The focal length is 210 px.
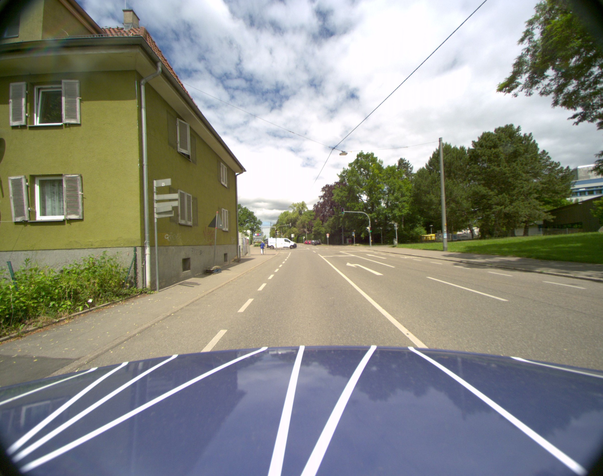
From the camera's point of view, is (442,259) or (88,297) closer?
(88,297)

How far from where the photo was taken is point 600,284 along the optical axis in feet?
21.8

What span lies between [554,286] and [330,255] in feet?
47.9

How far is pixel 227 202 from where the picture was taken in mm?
13387

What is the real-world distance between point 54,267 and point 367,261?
47.8ft

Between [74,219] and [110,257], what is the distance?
57.2 inches

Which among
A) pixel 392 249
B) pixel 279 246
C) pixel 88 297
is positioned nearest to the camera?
pixel 88 297

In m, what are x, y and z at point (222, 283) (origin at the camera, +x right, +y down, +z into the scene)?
(-3.29, 1.75, 8.64)

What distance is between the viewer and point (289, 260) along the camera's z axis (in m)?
17.3

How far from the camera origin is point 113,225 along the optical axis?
603 centimetres

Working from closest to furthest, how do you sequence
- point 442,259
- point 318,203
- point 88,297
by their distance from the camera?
point 88,297 → point 442,259 → point 318,203

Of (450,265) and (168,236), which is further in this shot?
(450,265)

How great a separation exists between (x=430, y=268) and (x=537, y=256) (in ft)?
20.7

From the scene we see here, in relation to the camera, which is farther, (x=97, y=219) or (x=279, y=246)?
(x=279, y=246)

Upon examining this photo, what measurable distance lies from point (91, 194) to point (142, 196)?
1372 mm

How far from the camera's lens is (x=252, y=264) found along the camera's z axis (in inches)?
585

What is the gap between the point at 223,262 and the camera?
41.2 feet

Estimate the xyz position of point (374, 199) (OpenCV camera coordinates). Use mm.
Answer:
(13296, -7563, 39148)

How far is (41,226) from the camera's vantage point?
604 cm

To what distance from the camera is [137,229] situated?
20.0ft

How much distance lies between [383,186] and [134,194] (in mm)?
38934

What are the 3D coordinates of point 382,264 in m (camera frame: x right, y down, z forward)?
(4.84, 1.48, 12.81)

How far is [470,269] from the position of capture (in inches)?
409
